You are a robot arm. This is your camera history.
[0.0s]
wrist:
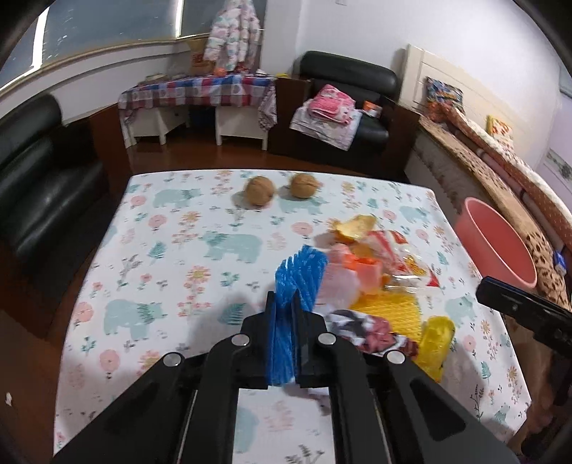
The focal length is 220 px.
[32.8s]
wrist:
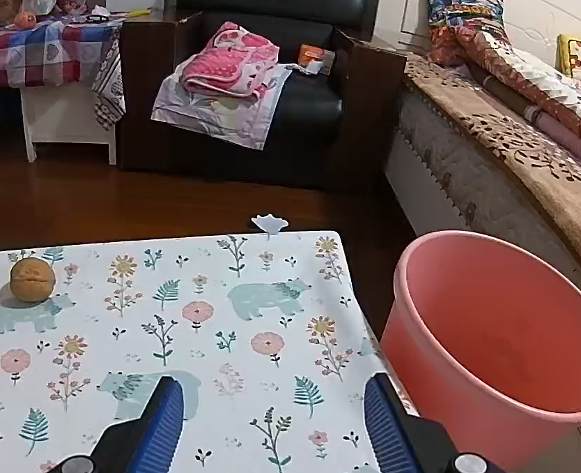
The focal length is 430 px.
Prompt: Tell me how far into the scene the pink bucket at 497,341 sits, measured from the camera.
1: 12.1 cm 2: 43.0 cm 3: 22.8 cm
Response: 2

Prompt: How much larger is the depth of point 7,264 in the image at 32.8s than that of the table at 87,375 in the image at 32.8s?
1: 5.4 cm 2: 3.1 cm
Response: 1

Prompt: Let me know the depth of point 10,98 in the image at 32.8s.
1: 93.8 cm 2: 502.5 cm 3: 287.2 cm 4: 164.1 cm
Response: 4

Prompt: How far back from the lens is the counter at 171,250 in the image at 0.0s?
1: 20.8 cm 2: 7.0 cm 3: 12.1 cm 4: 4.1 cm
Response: 1

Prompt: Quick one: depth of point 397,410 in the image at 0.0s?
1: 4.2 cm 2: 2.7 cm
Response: 1

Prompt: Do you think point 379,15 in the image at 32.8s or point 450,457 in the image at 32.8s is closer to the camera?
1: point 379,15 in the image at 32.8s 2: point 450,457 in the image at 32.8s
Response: 2

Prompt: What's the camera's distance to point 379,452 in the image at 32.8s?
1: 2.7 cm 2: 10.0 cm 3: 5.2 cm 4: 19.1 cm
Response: 2

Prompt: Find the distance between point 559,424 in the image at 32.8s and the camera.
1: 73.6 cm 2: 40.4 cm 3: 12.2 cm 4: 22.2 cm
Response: 4

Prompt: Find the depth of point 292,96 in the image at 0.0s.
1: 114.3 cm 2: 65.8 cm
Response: 1

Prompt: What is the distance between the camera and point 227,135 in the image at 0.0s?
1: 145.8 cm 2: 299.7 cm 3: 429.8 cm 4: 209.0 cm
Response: 1

